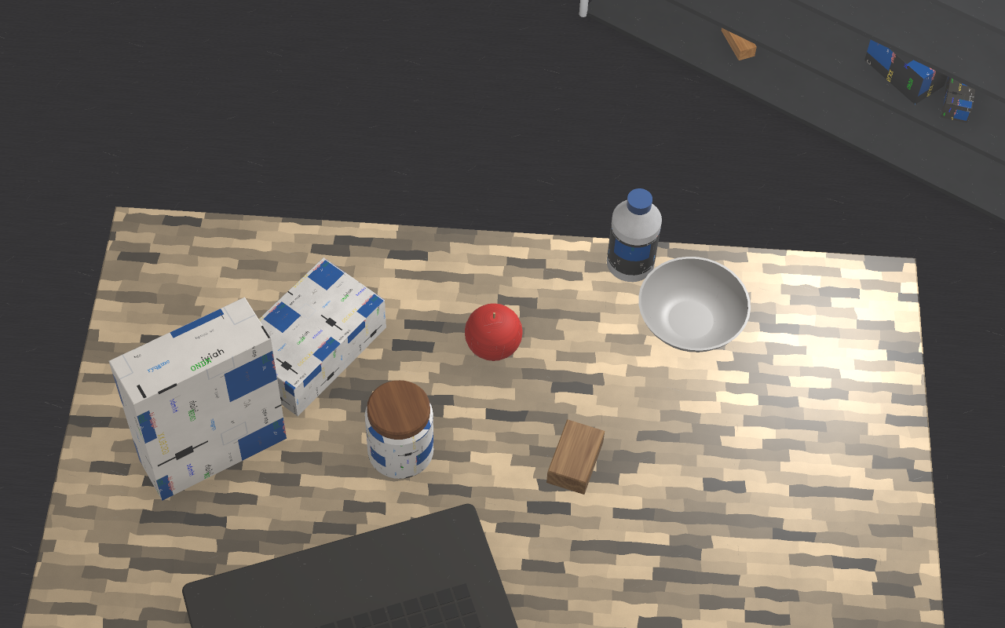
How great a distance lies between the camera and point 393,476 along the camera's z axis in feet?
6.759

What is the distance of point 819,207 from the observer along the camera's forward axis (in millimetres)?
3051

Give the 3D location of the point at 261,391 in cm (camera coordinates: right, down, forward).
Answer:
(-26.7, 8.6, 198.1)

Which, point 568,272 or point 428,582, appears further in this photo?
point 568,272

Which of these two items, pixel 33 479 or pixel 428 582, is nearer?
pixel 428 582

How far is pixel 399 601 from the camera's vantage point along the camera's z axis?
197.3 cm

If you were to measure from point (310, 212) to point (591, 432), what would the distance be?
3.551 feet

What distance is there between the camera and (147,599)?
198.0 cm

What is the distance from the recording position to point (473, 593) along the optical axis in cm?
198.1

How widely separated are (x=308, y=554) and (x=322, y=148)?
1229 mm

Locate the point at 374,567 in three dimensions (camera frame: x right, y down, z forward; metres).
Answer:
(-0.143, 0.283, 1.995)

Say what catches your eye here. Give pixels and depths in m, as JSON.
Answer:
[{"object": "bottle", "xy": [634, 237], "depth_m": 2.148}, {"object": "box", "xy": [201, 397], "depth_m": 1.923}]

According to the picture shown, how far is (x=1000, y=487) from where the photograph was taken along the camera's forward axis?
276.7 cm

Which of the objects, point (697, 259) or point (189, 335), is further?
point (697, 259)

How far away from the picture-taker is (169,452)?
1973 mm

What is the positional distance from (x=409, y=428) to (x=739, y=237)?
117.3 centimetres

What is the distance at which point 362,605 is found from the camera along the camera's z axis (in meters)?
1.970

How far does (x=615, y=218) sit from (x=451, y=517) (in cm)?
41.8
